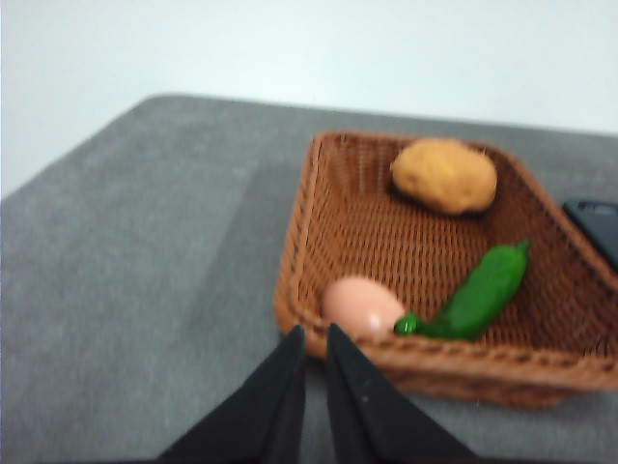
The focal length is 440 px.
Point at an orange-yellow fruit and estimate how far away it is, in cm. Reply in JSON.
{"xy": [445, 175], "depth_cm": 37.7}
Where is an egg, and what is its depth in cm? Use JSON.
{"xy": [360, 307], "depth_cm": 24.4}
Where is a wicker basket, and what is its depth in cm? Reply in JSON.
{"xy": [358, 226], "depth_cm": 38.9}
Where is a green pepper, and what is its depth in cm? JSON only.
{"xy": [478, 295], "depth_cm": 27.3}
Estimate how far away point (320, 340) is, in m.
0.207
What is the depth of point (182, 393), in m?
0.241
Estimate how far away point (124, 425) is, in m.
0.223
